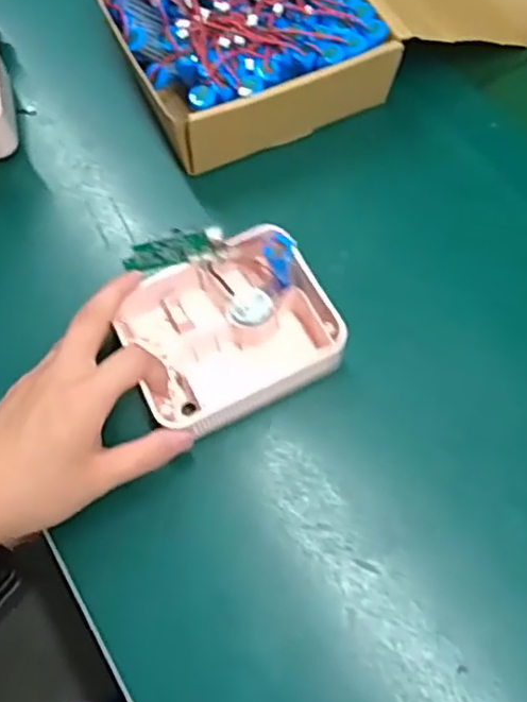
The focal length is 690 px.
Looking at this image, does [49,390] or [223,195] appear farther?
[223,195]

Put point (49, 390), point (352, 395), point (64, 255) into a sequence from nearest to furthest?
point (49, 390)
point (352, 395)
point (64, 255)

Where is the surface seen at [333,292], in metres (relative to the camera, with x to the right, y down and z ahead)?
(0.050, -0.044, 0.503)

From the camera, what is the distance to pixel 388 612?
16.32 inches

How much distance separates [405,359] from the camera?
0.49 meters

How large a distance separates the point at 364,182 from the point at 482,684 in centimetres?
32.9

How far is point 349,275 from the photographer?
0.51 metres

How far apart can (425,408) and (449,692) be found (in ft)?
0.54

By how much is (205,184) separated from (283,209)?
6.3cm

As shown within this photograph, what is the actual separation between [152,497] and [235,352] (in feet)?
0.34

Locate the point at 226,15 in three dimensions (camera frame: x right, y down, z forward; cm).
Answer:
(-2.6, -24.3, 47.4)

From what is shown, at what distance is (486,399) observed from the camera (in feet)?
1.56

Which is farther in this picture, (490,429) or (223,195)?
(223,195)

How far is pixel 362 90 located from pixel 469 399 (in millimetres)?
236

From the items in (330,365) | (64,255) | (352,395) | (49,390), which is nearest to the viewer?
(49,390)

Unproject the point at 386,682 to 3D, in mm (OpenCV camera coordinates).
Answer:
(66, 178, 402)

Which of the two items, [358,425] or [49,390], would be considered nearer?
[49,390]

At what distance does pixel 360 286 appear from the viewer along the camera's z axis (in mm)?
505

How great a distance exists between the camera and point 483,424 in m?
0.47

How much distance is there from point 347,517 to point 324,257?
0.614ft

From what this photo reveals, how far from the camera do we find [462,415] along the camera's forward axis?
475mm

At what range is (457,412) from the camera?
18.73 inches

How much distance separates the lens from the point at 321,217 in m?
0.52
